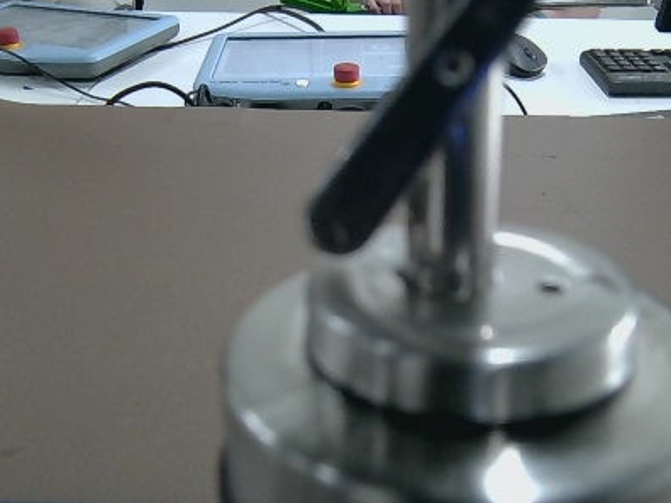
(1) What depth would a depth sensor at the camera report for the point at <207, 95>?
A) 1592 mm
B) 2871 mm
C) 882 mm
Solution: C)
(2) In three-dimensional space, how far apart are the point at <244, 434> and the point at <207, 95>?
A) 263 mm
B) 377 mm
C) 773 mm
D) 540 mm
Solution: C)
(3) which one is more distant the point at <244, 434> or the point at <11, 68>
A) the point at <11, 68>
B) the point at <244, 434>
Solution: A)
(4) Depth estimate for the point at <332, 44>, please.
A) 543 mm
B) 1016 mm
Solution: B)
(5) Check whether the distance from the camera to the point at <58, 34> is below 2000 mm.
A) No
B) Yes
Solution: B)
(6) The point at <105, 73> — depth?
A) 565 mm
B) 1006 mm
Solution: B)
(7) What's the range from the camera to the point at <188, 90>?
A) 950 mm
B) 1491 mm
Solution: A)
